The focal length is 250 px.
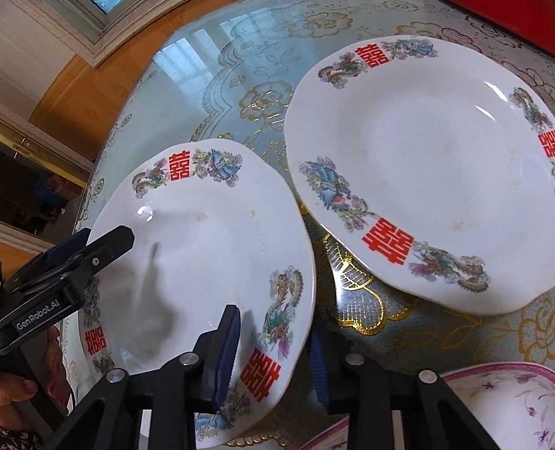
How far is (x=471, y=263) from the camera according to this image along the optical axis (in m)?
0.084

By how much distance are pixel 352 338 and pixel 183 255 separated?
122 mm

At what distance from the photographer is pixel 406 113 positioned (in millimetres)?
140

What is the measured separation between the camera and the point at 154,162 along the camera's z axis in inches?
6.70

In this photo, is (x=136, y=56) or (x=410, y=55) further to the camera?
(x=136, y=56)

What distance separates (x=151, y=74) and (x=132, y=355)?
1.516ft

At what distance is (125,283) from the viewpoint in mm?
167

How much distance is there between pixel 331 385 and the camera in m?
0.065

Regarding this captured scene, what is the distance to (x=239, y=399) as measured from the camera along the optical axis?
0.092 meters

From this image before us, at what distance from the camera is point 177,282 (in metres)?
0.159

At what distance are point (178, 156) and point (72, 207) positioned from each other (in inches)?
112.13

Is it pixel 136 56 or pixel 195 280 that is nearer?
pixel 195 280

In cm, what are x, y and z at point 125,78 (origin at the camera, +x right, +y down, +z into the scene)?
(-92.8, -94.1, 111.7)

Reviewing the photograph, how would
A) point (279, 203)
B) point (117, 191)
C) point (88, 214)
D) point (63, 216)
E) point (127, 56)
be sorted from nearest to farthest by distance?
point (279, 203) → point (117, 191) → point (88, 214) → point (127, 56) → point (63, 216)

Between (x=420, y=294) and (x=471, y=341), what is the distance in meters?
0.063

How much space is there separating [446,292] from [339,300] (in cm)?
6.1

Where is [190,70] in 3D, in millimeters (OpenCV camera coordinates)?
(-123, -230, 294)

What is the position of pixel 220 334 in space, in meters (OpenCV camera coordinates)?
(-0.023, 0.044, 0.090)

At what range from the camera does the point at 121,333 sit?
5.85 inches

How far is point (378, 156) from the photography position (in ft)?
0.448

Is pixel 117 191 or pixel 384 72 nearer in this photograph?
pixel 384 72

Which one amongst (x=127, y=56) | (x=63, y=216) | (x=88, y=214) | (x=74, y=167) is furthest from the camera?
(x=63, y=216)

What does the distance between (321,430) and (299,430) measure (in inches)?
0.51
